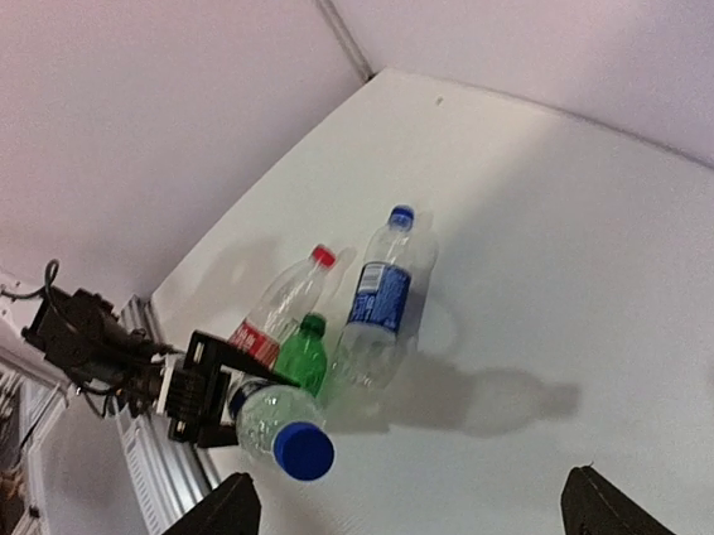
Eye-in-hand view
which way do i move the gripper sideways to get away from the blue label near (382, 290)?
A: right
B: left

A: right

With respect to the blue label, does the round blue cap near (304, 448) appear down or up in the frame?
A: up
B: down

B: down

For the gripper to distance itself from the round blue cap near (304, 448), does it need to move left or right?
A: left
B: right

B: right

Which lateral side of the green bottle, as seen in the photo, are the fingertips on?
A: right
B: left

A: right

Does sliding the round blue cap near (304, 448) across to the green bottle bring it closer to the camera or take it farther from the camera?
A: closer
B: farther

B: farther

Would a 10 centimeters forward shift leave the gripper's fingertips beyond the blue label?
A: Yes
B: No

B: No

